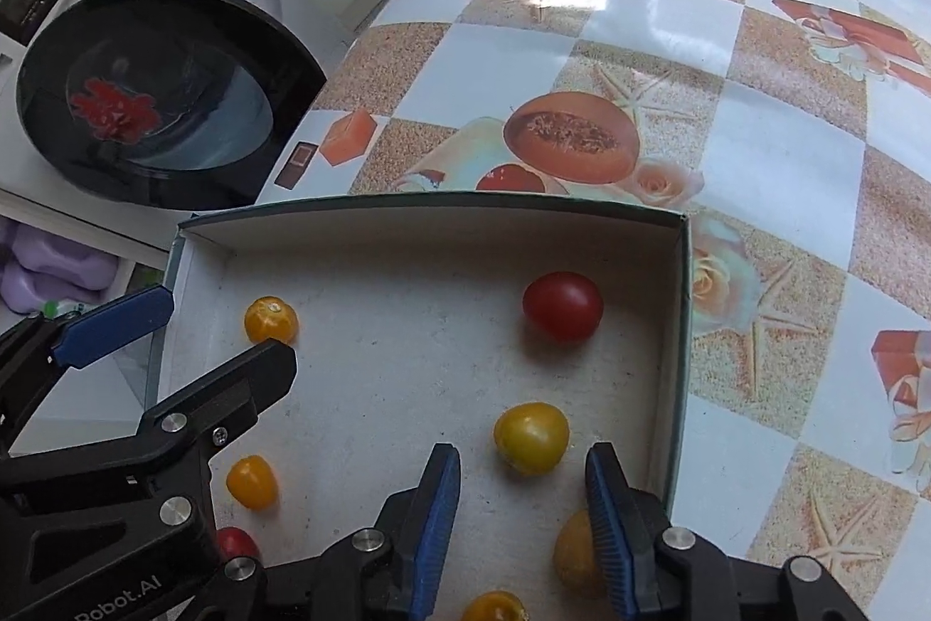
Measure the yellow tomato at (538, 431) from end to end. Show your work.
Actual span ~ 2.2 cm
Edge pixels: (507, 463), (560, 409)
Apparent span = sqrt((560 - 507)**2 + (463 - 409)**2) = 76 px
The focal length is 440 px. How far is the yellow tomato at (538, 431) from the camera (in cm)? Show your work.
Depth = focal length * actual span / apparent span = 440 * 2.2 / 76 = 12.7 cm
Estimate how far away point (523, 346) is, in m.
0.144
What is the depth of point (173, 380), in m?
0.156
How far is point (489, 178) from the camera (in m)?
0.158
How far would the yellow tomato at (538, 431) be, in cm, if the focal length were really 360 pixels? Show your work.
Depth = focal length * actual span / apparent span = 360 * 2.2 / 76 = 10.4 cm
